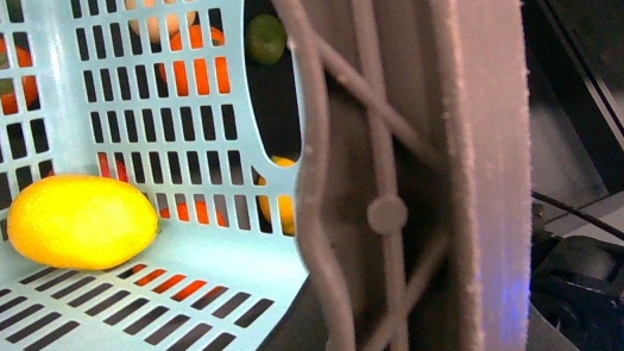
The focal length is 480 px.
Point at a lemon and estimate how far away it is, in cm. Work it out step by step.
Position in the image: (70, 221)
Edge pixels: (83, 175), (83, 268)
Apparent size = 268 - 175 = 93 px
True size ≈ 5.4 cm
Distance from the camera = focal length × true size / apparent size = 480 × 5.4 / 93 = 27.9 cm
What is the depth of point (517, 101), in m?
0.069
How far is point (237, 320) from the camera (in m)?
0.238
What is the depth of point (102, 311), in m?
0.256
